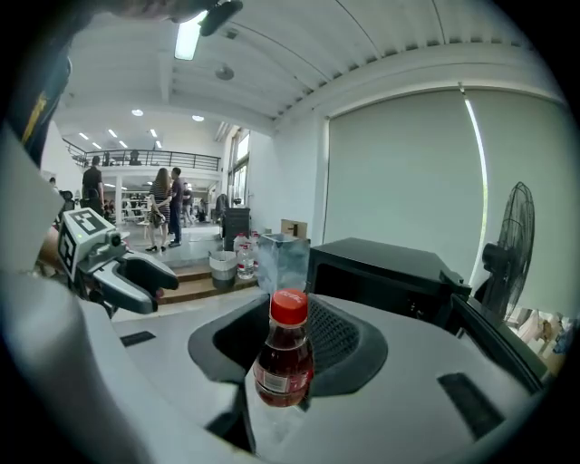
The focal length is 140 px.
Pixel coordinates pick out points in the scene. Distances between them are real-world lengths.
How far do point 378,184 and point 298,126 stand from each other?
1.532m

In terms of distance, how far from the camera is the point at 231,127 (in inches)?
193.08

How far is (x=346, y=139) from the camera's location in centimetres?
152.2

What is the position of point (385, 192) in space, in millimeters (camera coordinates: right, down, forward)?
(1001, -377, 1244)

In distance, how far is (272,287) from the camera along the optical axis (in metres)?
1.637

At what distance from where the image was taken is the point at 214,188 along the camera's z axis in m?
6.272

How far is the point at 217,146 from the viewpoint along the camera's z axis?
19.273 feet

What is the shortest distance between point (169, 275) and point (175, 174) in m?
3.113

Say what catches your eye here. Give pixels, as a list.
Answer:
- red-capped soda bottle (285, 368)

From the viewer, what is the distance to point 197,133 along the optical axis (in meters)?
5.045

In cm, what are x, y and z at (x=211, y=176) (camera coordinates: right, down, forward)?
(-390.1, -258.7, 598.9)

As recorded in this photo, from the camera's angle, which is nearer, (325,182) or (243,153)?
(325,182)

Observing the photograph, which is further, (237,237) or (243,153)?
(243,153)

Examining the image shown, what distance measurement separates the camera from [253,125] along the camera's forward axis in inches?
79.96

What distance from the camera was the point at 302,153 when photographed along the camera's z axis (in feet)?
6.104

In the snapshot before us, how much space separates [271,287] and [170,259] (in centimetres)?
167.6

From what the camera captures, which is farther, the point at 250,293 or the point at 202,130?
the point at 202,130

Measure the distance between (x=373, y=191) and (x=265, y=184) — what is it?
203.4 cm
